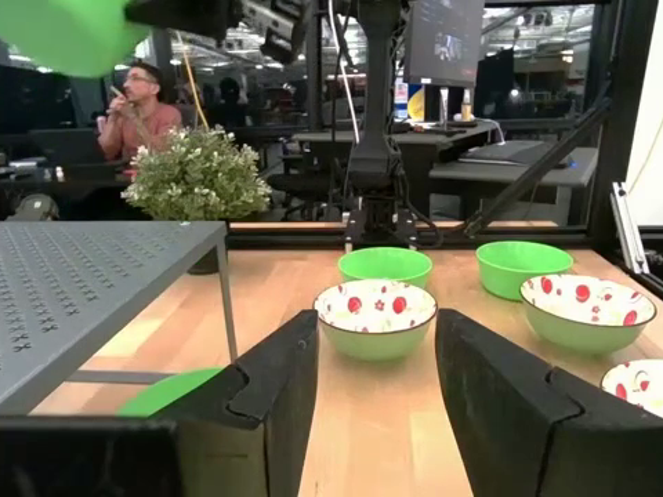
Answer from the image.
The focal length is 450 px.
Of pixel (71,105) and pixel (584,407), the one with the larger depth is pixel (71,105).
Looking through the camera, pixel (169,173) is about 60.7 cm away.
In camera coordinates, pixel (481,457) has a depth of 8.0 cm.
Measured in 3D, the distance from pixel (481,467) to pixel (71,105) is 379.0 cm.
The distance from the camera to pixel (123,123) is 227.5 cm.
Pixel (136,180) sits 62.2 cm from the camera.
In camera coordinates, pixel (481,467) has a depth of 8.0 cm.
